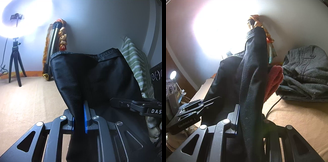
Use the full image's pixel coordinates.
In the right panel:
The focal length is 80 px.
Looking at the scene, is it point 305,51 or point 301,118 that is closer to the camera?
point 301,118

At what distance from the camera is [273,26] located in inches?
12.13

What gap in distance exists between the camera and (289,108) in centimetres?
20.5

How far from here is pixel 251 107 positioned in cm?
7.7

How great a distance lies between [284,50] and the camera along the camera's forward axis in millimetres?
368

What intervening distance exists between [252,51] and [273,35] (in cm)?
34.6

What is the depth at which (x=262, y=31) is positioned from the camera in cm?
10.2

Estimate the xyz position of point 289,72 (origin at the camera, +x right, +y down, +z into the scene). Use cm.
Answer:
(12.4, -2.6, 20.3)

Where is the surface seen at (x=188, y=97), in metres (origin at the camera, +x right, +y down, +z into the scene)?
(-1.193, 0.313, 1.206)

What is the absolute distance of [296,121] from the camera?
0.168 m

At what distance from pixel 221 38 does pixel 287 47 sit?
393mm

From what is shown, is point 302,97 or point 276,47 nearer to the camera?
point 302,97

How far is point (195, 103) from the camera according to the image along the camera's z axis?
15.6cm

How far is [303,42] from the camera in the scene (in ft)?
0.942

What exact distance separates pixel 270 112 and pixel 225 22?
0.484 metres

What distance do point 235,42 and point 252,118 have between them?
448mm

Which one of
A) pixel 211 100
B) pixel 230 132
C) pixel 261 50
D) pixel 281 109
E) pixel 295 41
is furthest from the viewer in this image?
pixel 295 41
